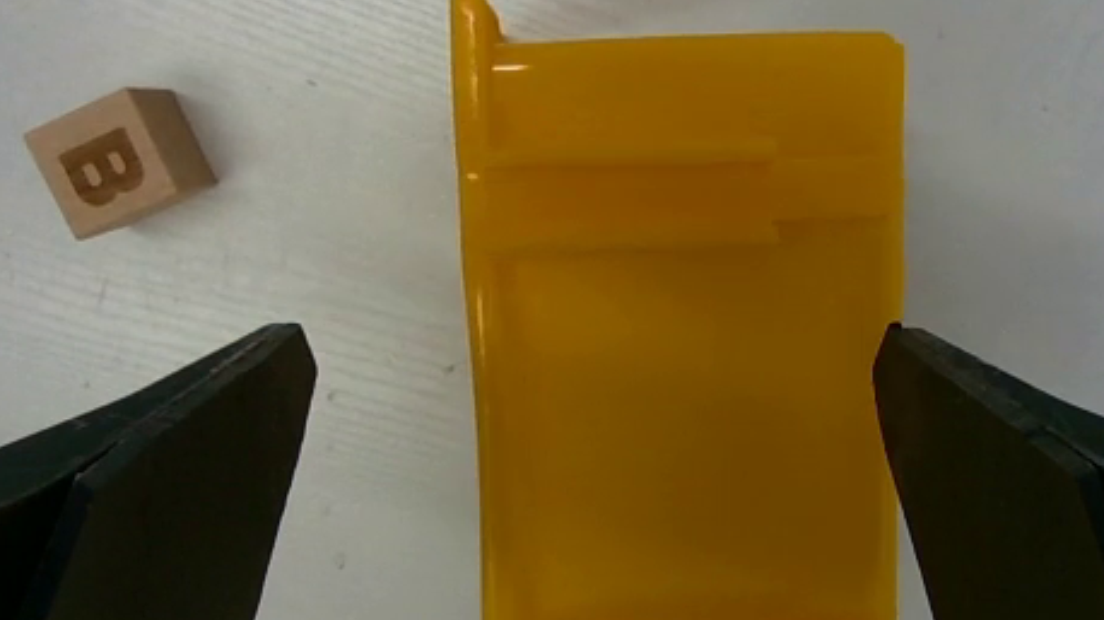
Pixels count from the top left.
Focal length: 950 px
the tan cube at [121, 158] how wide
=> 0.038 metres.
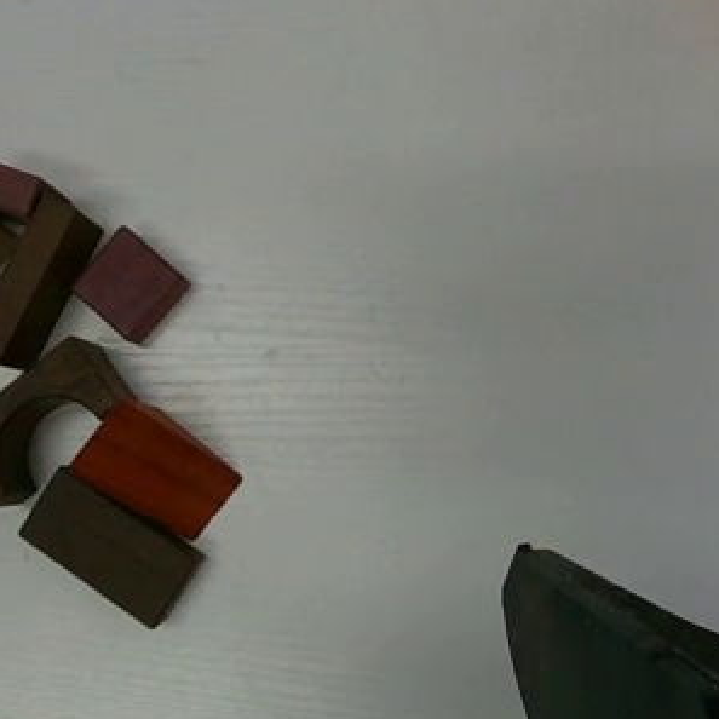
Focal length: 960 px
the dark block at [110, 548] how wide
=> 0.029 metres.
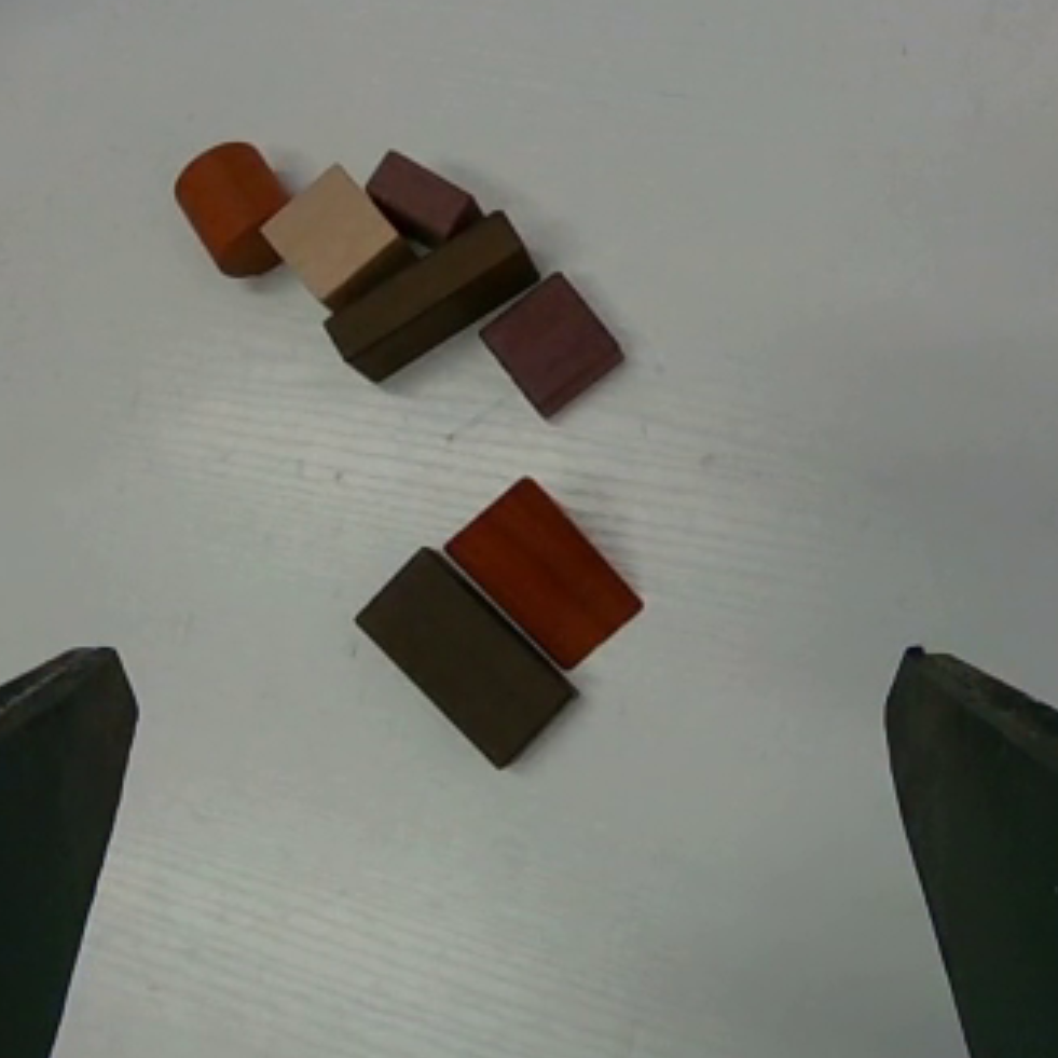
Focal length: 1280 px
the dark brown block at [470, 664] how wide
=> 0.029 metres.
